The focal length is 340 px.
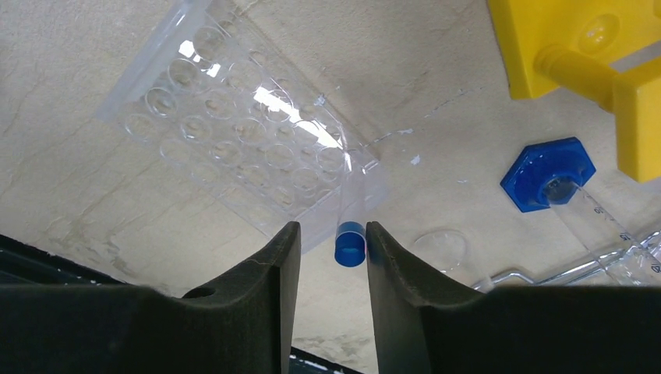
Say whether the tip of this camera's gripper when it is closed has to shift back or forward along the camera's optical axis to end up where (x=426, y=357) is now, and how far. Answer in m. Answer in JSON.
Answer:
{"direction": "back", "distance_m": 0.091}

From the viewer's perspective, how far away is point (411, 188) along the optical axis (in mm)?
227

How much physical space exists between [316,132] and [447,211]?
10.9 centimetres

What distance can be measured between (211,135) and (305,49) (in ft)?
0.251

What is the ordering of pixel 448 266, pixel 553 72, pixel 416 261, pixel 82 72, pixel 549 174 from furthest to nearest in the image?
1. pixel 448 266
2. pixel 549 174
3. pixel 82 72
4. pixel 553 72
5. pixel 416 261

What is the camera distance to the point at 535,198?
0.220 m

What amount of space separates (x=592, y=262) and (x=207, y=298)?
1.028 ft

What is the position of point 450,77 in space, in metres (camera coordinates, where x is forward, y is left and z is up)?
(0.184, -0.062, 0.063)

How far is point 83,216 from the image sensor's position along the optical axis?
23.8cm

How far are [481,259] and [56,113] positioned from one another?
303mm

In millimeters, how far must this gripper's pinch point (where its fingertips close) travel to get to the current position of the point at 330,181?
75

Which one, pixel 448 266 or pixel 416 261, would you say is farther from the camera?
pixel 448 266

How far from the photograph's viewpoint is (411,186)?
227 mm

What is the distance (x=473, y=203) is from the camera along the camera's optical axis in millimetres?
236

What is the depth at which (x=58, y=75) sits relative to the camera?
0.592 ft

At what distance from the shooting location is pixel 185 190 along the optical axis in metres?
0.226

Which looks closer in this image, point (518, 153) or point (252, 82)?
point (252, 82)

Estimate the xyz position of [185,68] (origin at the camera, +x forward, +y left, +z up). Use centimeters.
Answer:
(17.9, 8.1, 6.6)

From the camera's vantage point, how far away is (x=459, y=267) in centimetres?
27.4

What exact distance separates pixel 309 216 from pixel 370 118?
83 mm

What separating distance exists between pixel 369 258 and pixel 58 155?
0.680 feet

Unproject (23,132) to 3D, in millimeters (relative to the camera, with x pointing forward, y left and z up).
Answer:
(200, 187, 36)

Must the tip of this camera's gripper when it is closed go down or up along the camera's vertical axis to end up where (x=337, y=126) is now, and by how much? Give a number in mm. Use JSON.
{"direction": "up", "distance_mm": 54}

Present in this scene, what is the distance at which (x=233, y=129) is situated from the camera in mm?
200

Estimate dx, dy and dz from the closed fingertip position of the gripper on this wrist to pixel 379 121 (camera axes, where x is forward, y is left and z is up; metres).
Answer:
(0.049, -0.026, 0.057)

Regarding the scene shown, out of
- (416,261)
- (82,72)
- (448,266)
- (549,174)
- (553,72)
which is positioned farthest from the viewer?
(448,266)
